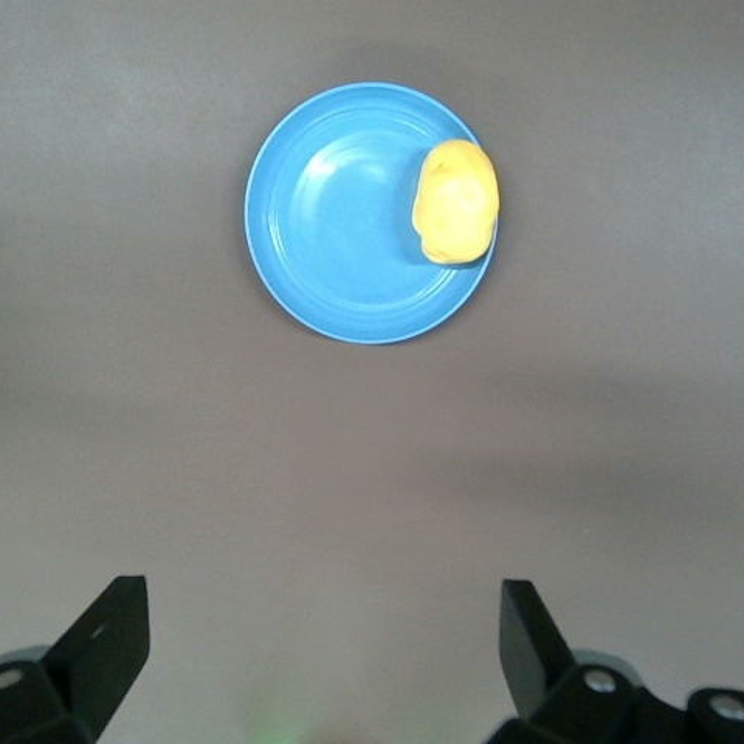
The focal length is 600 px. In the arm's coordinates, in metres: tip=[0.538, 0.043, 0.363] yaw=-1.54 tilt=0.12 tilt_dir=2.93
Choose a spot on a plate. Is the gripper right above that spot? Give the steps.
Plate: at (340, 259)
Going straight down, the gripper lands at: (365, 345)
Error right in the picture: about -0.020 m
Error up in the picture: about 0.074 m
Picture right, in the arm's axes = (cos(yaw), sin(yaw)) = (cos(-1.54), sin(-1.54)) = (0.031, -1.000)
Picture up, in the arm's axes = (-sin(yaw), cos(yaw)) = (1.000, 0.031)
Move = error right * picture right + error up * picture up = -0.020 * (0.031, -1.000) + 0.074 * (1.000, 0.031) = (0.073, 0.022) m
Goal = tip + move = (0.538, 0.043) + (0.073, 0.022) = (0.611, 0.065) m
Length of the move = sqrt(0.073^2 + 0.022^2) = 0.076 m
Lined up (within 0.02 m)? 0.076 >= 0.02, so no
